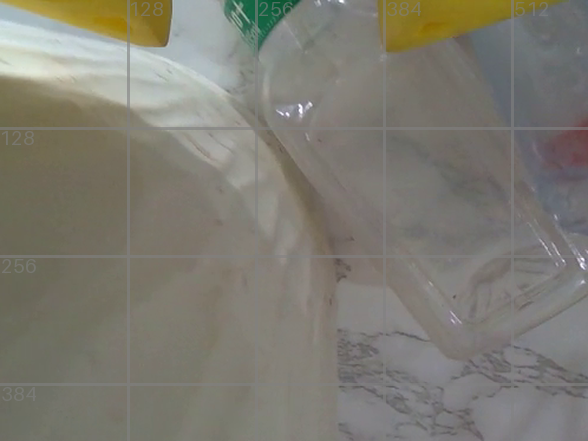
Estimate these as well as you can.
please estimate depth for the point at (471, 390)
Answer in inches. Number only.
8.4
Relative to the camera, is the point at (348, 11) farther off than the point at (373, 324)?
no
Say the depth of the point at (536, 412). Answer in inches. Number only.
8.4
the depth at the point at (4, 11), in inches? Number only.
7.5
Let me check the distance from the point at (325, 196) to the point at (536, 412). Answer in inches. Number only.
5.3
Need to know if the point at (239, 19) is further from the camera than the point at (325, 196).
no
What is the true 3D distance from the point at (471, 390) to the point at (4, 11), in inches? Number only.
10.4
